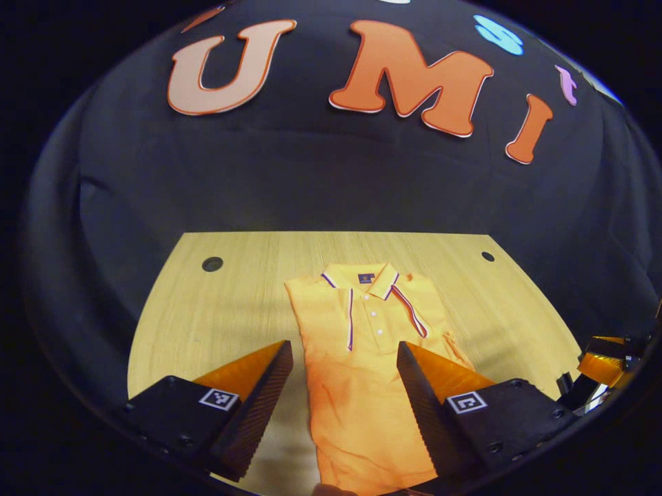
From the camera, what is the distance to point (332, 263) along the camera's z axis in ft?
1.855

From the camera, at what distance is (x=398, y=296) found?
0.471m

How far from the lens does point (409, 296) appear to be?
18.61 inches

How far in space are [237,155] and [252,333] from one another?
0.442m

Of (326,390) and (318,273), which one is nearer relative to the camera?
(326,390)

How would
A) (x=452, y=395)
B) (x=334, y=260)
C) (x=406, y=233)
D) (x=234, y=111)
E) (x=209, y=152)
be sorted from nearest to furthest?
(x=452, y=395) → (x=234, y=111) → (x=209, y=152) → (x=334, y=260) → (x=406, y=233)

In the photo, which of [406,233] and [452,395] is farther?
[406,233]

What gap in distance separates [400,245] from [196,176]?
0.629 meters

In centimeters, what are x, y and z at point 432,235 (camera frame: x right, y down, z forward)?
(36.7, -5.4, 74.3)

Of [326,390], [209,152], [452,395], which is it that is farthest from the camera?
[209,152]

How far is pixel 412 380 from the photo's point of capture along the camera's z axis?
0.099m

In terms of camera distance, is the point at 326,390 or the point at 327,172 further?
the point at 327,172

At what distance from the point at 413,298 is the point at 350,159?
405 millimetres

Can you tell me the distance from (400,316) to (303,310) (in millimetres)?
201

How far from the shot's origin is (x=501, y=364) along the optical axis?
0.300m

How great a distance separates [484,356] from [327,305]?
0.369 m

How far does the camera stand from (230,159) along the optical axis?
453 millimetres

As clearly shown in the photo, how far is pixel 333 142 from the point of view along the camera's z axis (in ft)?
1.513

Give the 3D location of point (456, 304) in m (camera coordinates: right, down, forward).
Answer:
(0.305, 0.156, 0.461)

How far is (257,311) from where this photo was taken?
1.351 ft

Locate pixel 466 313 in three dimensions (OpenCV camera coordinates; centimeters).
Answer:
(32.2, 17.9, 43.3)

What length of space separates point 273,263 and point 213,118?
0.433 meters

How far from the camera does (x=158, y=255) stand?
572 mm
